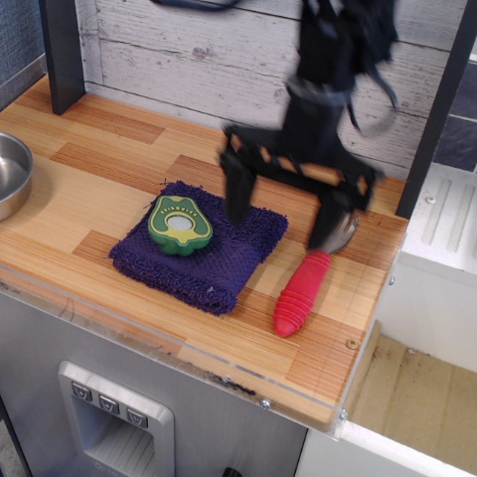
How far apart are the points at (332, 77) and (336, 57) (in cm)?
1.1
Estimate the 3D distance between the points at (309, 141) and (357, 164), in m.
0.036
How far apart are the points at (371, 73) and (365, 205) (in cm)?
8.1
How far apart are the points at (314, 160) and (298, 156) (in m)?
0.010
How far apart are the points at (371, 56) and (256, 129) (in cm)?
9.0
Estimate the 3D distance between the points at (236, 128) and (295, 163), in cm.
4.7
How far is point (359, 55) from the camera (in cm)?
32.7
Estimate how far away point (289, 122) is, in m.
0.358
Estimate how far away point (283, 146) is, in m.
0.369
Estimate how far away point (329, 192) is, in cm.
37.8
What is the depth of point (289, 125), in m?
0.359
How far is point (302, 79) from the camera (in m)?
0.343
